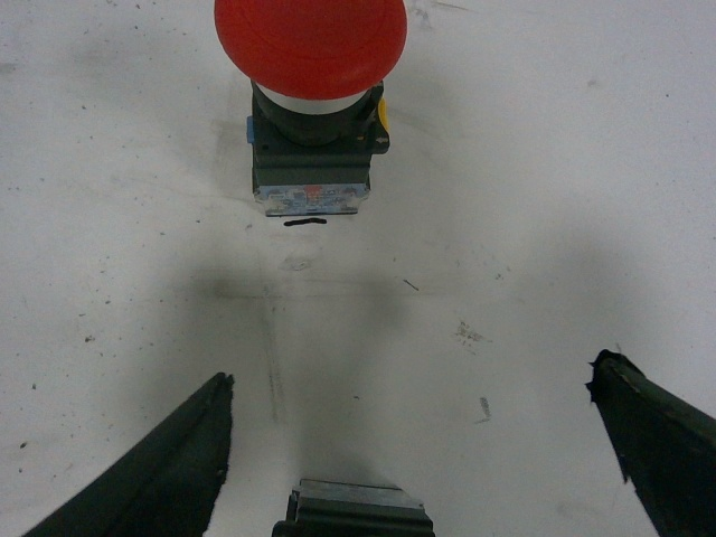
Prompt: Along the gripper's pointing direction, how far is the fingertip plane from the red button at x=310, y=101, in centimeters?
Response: 2.5 centimeters

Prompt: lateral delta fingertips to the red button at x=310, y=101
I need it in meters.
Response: left by 0.018 meters

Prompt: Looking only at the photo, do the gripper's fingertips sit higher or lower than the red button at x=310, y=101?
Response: lower

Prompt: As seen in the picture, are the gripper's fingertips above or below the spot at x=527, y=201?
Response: below

